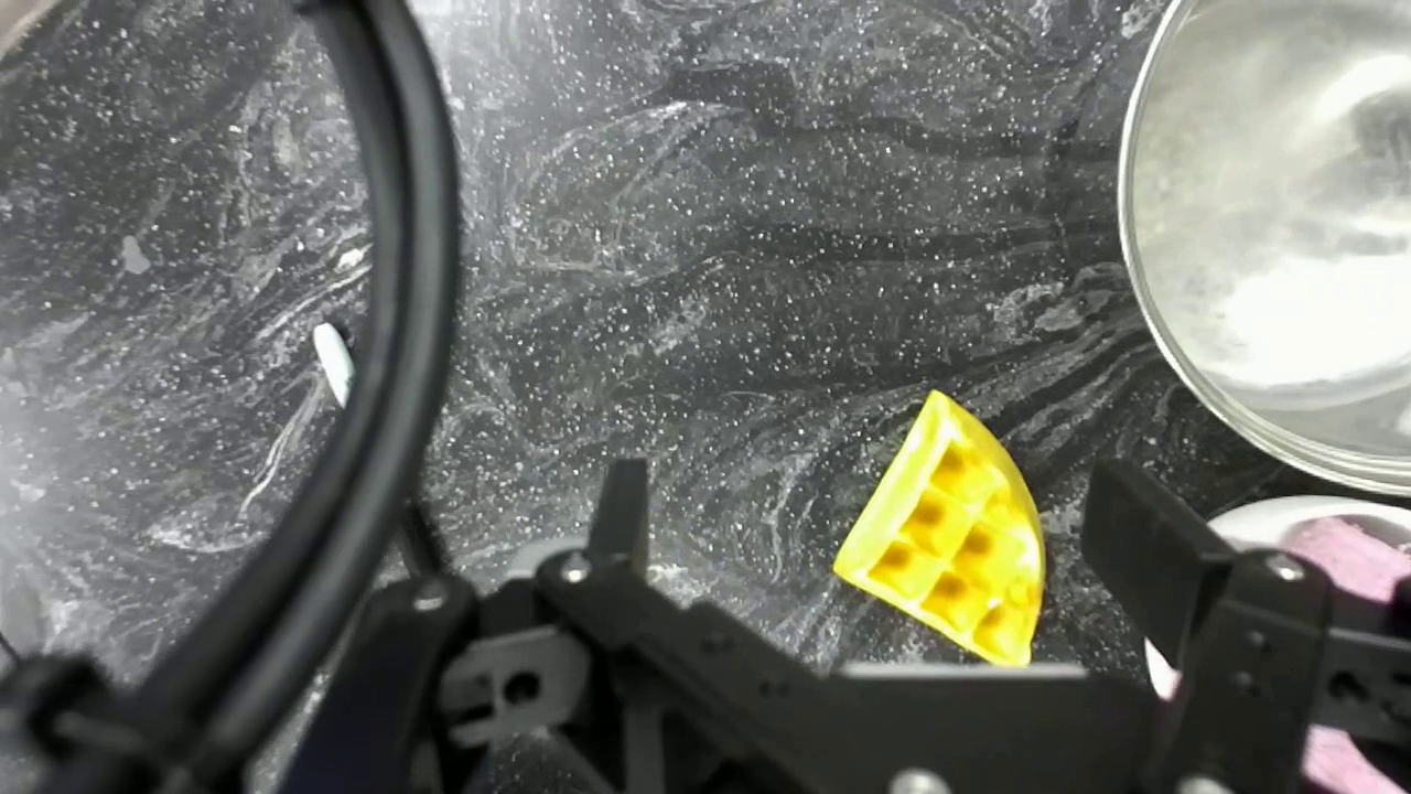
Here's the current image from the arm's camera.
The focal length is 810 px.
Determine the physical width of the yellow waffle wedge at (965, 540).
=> Roughly 70 millimetres.
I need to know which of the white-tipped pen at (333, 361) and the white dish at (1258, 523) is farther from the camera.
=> The white-tipped pen.
